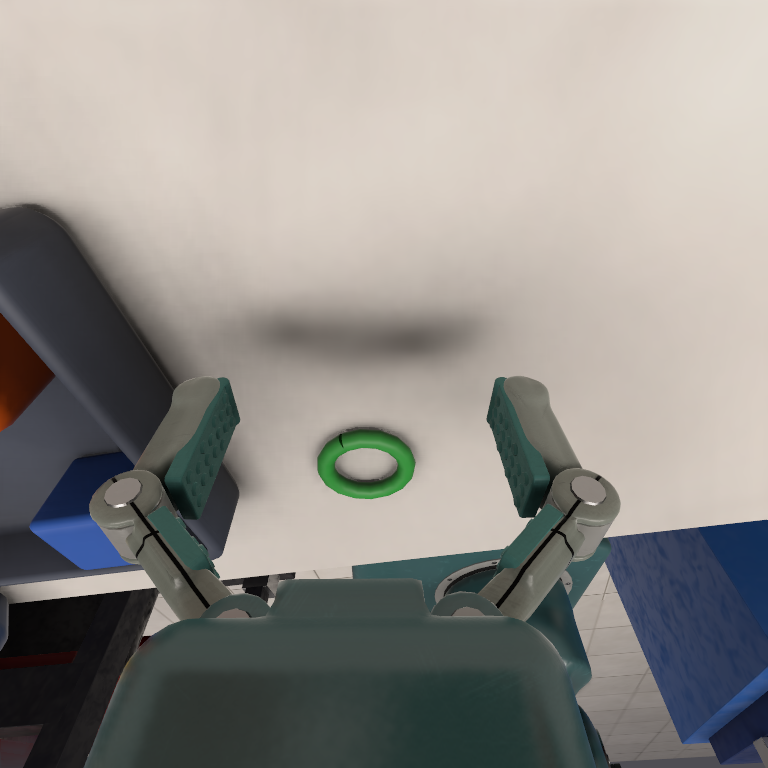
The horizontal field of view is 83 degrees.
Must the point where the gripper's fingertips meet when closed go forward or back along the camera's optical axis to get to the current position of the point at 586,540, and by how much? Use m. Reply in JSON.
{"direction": "back", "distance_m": 0.034}

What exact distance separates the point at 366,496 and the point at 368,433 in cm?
3.9

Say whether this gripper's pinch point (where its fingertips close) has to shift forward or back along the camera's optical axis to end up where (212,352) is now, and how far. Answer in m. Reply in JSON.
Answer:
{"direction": "forward", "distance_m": 0.035}

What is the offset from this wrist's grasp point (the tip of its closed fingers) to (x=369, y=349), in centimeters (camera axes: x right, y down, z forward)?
(0.1, -1.6, 3.5)

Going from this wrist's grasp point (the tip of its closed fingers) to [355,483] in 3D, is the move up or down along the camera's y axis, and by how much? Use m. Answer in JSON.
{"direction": "down", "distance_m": 0.043}

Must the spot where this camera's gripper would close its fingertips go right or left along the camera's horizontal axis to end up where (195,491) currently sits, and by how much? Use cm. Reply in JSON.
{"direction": "left", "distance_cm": 3.5}

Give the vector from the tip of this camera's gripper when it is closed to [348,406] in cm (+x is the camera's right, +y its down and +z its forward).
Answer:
(-0.9, 0.6, 5.3)

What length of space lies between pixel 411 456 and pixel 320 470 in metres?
0.04

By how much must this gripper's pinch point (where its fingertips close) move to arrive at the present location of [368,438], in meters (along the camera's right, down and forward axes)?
(-0.001, 0.019, 0.056)

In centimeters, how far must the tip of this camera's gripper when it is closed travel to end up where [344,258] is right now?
4.5

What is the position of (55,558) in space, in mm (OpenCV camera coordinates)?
(-147, 78, 193)

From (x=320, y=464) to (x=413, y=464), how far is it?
4.0cm

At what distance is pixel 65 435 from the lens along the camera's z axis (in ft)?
0.57

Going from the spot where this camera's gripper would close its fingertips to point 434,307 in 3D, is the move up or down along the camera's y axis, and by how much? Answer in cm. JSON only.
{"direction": "up", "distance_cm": 2.9}

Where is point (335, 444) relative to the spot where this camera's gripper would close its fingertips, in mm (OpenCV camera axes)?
(-14, 22, 58)

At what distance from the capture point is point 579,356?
15.9cm

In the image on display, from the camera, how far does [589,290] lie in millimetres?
141

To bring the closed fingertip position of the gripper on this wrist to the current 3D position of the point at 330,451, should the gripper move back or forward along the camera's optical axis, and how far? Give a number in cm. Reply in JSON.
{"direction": "forward", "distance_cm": 6.0}

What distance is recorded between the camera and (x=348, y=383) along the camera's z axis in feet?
0.54

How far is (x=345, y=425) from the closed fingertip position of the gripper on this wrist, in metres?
0.06
